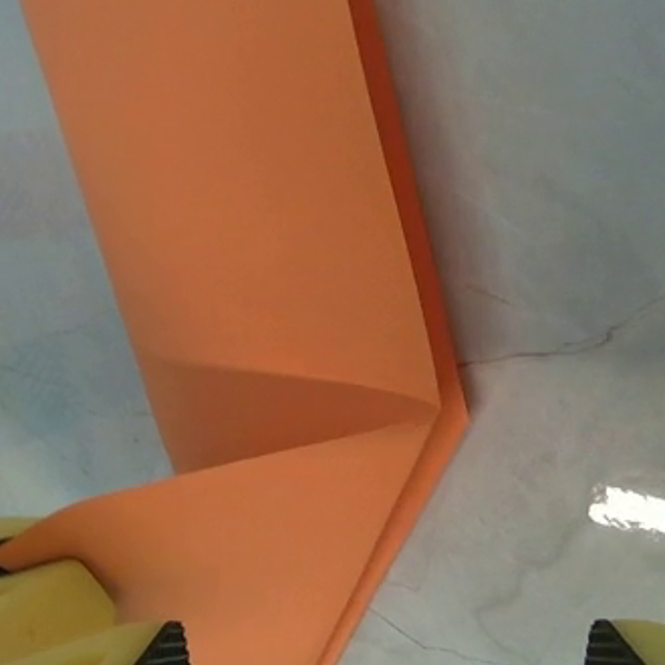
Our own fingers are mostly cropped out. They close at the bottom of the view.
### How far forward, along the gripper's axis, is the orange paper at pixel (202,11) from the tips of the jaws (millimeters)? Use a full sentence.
Measured along the approach axis, the fingertips are short of the orange paper at pixel (202,11) by 73 mm.

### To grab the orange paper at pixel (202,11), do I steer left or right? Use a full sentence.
From the hand's current position, the orange paper at pixel (202,11) is to the left.

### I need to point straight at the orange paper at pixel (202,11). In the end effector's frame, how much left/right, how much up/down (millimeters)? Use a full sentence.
The sideways and vertical offset from the gripper's axis to the orange paper at pixel (202,11) is 30 mm to the left and 67 mm up.

